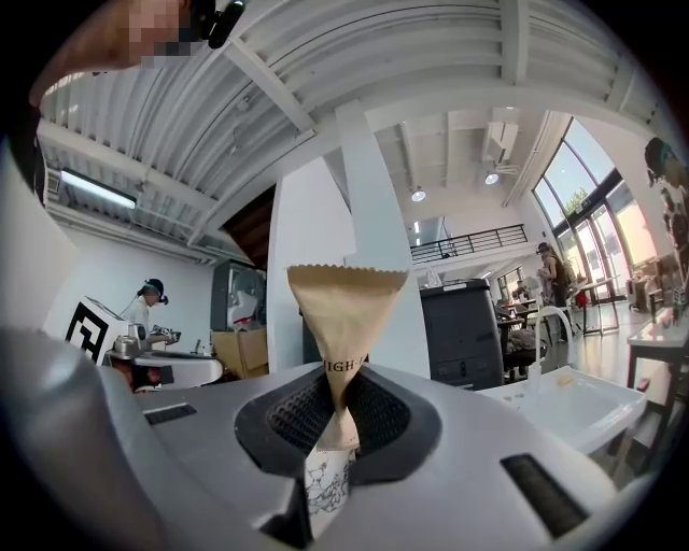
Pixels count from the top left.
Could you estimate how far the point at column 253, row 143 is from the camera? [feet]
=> 3.9 feet
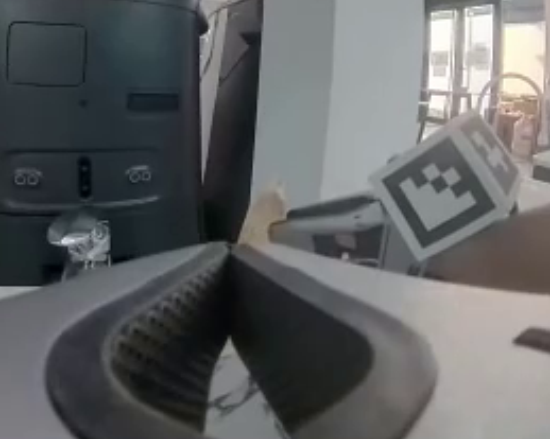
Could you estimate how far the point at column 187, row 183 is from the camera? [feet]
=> 2.5 feet
